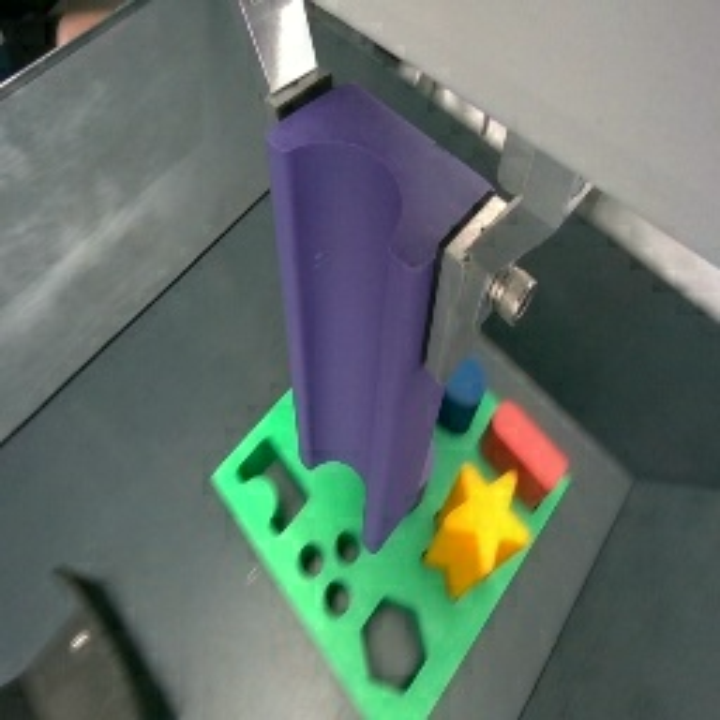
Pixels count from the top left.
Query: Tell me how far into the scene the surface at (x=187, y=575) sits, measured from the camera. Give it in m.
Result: 0.413 metres or so.
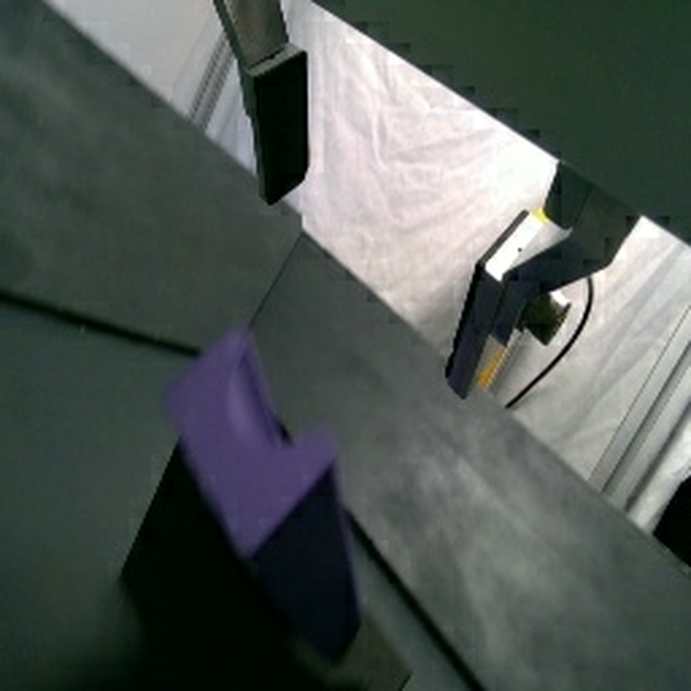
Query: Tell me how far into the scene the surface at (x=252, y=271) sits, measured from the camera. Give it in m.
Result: 0.547 metres or so.
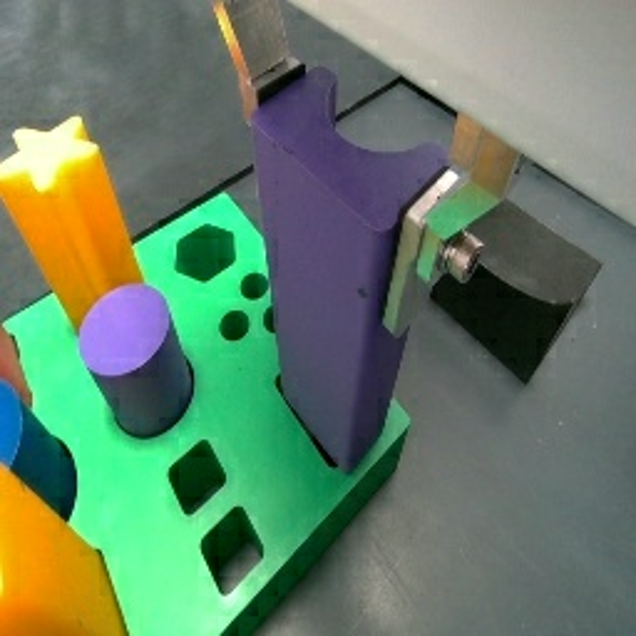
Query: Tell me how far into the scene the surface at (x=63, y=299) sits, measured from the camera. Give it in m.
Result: 0.257 metres or so.
